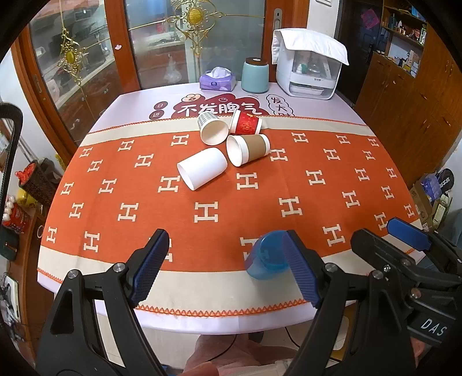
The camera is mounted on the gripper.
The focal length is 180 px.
Q: Is the blue plastic cup @ (x=265, y=261) or the white appliance @ (x=308, y=57) the nearer one?
A: blue plastic cup
Q: Determine whether the brown paper cup @ (x=247, y=148) is wider than 1 inch. Answer yes or no.
A: Yes.
Q: Measure longest side of the brown paper cup @ (x=247, y=148). Report lengths in inches.
A: 4.0
Q: Please report the distance between the lens and the teal canister @ (x=255, y=69). Report lengths in inches.
A: 22.7
